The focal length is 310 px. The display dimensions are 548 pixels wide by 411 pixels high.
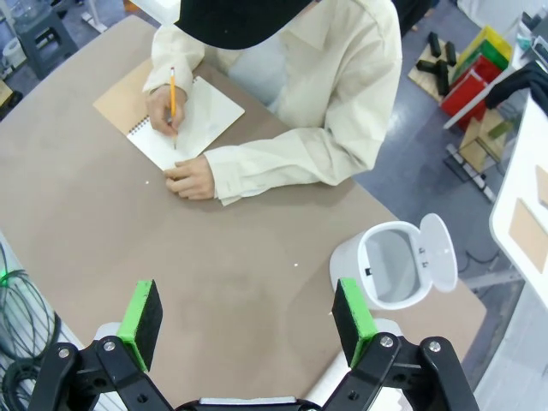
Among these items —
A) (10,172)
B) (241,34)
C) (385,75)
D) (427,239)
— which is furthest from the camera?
(10,172)

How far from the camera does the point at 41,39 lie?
147.7cm

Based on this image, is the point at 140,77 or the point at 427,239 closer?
the point at 427,239

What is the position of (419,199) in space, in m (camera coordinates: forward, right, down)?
(1.661, 0.834, -0.077)

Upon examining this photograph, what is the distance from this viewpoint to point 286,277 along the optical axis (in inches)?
21.52

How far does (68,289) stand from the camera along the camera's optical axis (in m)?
0.47

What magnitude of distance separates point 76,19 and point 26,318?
2202 millimetres

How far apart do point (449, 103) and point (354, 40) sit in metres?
1.79

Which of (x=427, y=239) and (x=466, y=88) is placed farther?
(x=466, y=88)

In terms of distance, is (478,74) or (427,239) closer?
(427,239)

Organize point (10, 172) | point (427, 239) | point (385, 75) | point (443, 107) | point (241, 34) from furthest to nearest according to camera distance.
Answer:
point (443, 107), point (10, 172), point (385, 75), point (427, 239), point (241, 34)

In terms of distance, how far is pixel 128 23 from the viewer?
65.5 centimetres

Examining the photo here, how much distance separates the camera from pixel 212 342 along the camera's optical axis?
0.50 meters

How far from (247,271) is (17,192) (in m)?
0.52

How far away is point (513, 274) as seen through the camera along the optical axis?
2.644ft

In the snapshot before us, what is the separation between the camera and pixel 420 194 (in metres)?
1.67

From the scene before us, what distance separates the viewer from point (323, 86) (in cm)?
53.5

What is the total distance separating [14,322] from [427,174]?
2.04 metres

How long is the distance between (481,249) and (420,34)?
180.9 cm

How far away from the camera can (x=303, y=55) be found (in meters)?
0.52

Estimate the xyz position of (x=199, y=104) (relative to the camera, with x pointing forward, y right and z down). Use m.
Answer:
(0.612, -0.155, -0.229)

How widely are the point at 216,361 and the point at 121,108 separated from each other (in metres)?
0.54

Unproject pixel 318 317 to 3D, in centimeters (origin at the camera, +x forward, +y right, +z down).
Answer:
(53.7, 8.1, 18.7)
